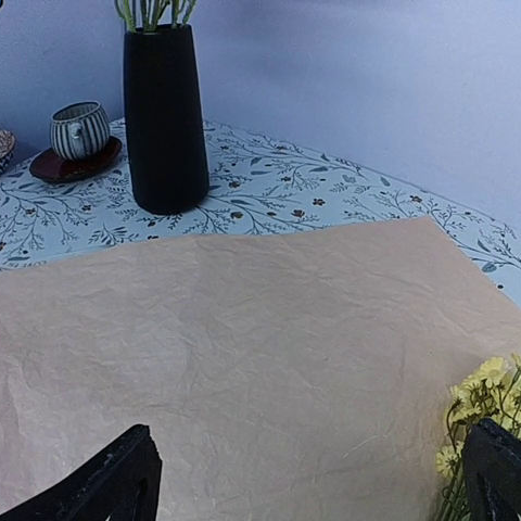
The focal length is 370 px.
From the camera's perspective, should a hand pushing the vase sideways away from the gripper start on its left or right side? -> right
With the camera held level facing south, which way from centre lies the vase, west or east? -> east
